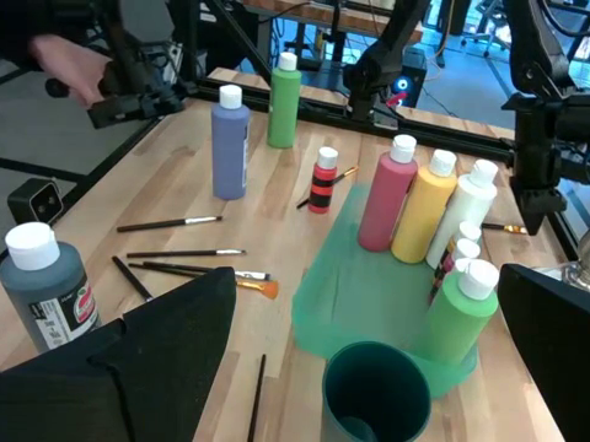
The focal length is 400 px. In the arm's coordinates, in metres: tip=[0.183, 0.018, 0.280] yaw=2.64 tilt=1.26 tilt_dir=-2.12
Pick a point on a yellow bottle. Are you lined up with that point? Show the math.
Yellow bottle: pixel (433, 186)
Where the gripper would land, going straight down: below the image
Offset right in the image: about 0.124 m
Offset up in the image: about 0.319 m
Image right, in the arm's axes = (cos(yaw), sin(yaw)) = (cos(2.64), sin(2.64)) = (-0.877, 0.481)
Image up, in the arm's axes = (-sin(yaw), cos(yaw)) = (-0.481, -0.877)
Move = offset right * image right + offset up * image up = 0.124 * (-0.877, 0.481) + 0.319 * (-0.481, -0.877) = (-0.262, -0.220) m
Goal = tip + move = (0.183, 0.018) + (-0.262, -0.220) = (-0.079, -0.202) m
Distance to move = sqrt((-0.262)^2 + (-0.220)^2) = 0.342 m
Lined up (within 0.02 m)? 0.342 >= 0.02, so no
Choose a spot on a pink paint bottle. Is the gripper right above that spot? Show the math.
Pink paint bottle: pixel (397, 167)
Where the gripper would land, going straight down: below the image
Offset right in the image: about 0.080 m
Offset up in the image: about 0.336 m
Image right, in the arm's axes = (cos(yaw), sin(yaw)) = (cos(2.64), sin(2.64)) = (-0.877, 0.481)
Image up, in the arm's axes = (-sin(yaw), cos(yaw)) = (-0.481, -0.877)
Move = offset right * image right + offset up * image up = 0.080 * (-0.877, 0.481) + 0.336 * (-0.481, -0.877) = (-0.232, -0.256) m
Goal = tip + move = (0.183, 0.018) + (-0.232, -0.256) = (-0.049, -0.238) m
Distance to move = sqrt((-0.232)^2 + (-0.256)^2) = 0.345 m
Lined up (within 0.02 m)? 0.345 >= 0.02, so no
